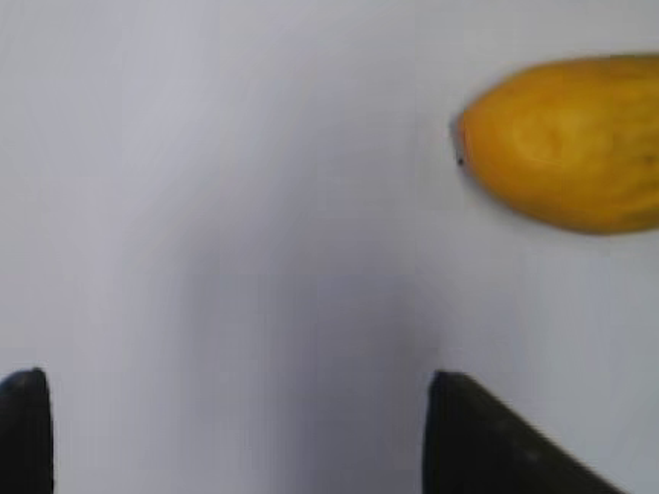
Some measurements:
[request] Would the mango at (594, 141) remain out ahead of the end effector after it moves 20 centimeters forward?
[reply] No
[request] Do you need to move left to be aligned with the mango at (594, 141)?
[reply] No
